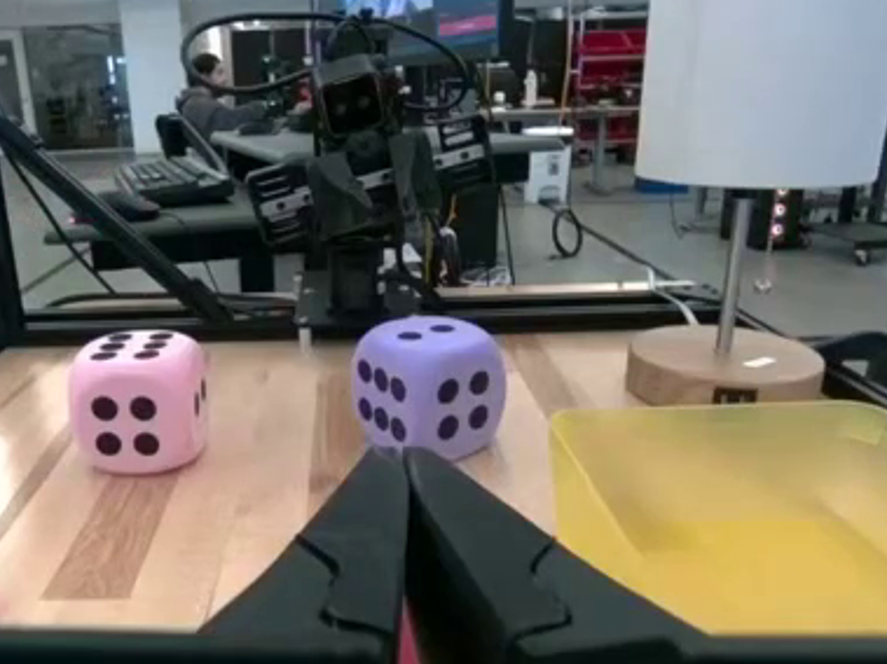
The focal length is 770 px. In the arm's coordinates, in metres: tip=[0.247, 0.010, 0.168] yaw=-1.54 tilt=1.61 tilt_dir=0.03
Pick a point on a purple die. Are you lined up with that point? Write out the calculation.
Purple die: at (429, 368)
Where the gripper would land if it went straight down: below the picture
Error right in the picture ≈ 0.046 m
Error up in the picture ≈ 0.362 m
Picture right, in the arm's axes = (cos(yaw), sin(yaw)) = (cos(-1.54), sin(-1.54)) = (0.031, -1.000)
Picture up, in the arm's axes = (-sin(yaw), cos(yaw)) = (1.000, 0.031)
Move = error right × picture right + error up × picture up = 0.046 × (0.031, -1.000) + 0.362 × (1.000, 0.031) = (0.363, -0.035) m
Target = tip + move = (0.247, 0.010) + (0.363, -0.035) = (0.610, -0.025) m
Distance to move = √(0.363² + (-0.035)²) = 0.365 m
Lined up (within 0.02 m)? 0.365 ≥ 0.02, so no
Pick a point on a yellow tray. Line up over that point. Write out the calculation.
Yellow tray: at (792, 520)
Where the gripper would land if it went straight down: below the picture
Error right in the picture ≈ 0.244 m
Error up in the picture ≈ 0.283 m
Picture right, in the arm's axes = (cos(yaw), sin(yaw)) = (cos(-1.54), sin(-1.54)) = (0.031, -1.000)
Picture up, in the arm's axes = (-sin(yaw), cos(yaw)) = (1.000, 0.031)
Move = error right × picture right + error up × picture up = 0.244 × (0.031, -1.000) + 0.283 × (1.000, 0.031) = (0.291, -0.235) m
Target = tip + move = (0.247, 0.010) + (0.291, -0.235) = (0.538, -0.225) m
Distance to move = √(0.291² + (-0.235)²) = 0.374 m
Lined up to begin with (within 0.02 m)? 0.374 ≥ 0.02, so no
